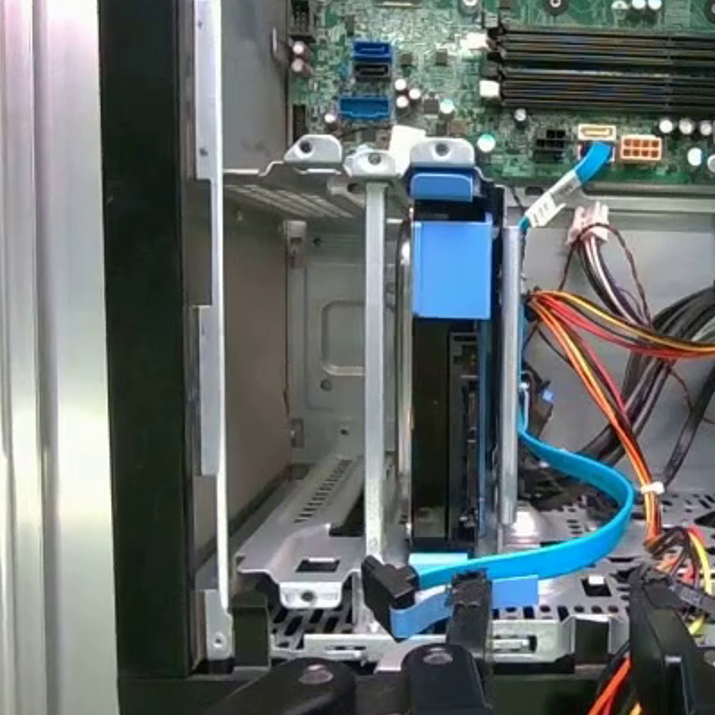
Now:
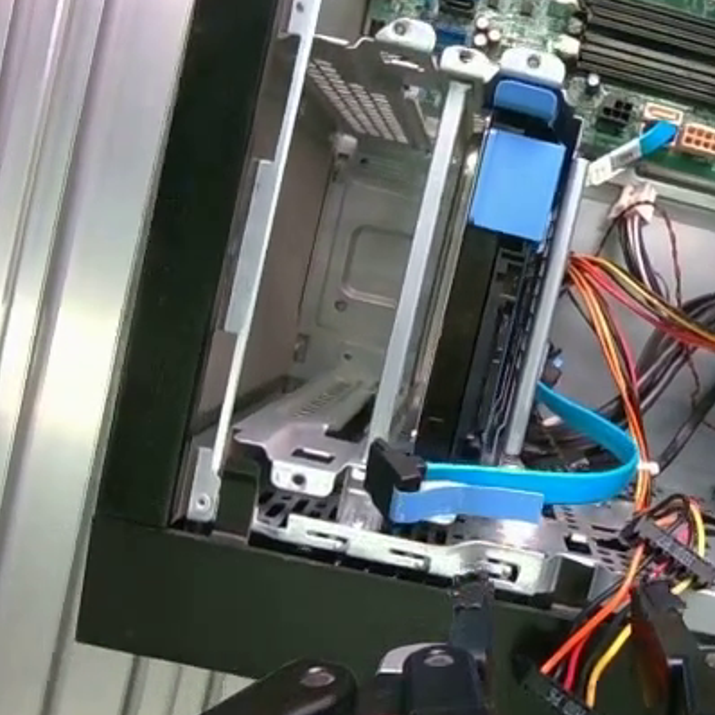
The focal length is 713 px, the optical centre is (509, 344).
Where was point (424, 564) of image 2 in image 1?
hidden
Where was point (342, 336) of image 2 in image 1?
[334, 413]
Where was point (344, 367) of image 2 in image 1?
[342, 443]
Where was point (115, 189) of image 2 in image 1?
[85, 320]
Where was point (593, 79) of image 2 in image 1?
[520, 115]
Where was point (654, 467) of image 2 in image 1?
[658, 486]
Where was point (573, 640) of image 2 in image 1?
[602, 699]
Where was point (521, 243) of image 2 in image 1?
[471, 323]
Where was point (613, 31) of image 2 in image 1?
[530, 62]
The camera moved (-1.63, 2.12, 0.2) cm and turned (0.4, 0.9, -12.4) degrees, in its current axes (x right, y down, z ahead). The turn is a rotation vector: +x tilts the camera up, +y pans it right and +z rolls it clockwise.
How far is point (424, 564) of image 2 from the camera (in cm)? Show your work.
Match in image 1: hidden, so can't triangulate
Depth by eye ~ 19.3 cm
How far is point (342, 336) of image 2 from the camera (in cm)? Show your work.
Match in image 1: (334, 413)
Lens distortion: small
Without the rotation = (334, 413) rotated by (-0.4, -0.9, 12.4) degrees = (311, 378)
Parallax in y = 378 - 336 = 42 px
Pixels from centre = 378 - 344 = 34 px
Depth = (focal length * move down - pixels from centre * move ahead) / parallax = (713 * 2.12 - 34 * 0.2) / 42 = (1511.56 - 6.8) / 42 = 1504.76 / 42 = 35.8 cm
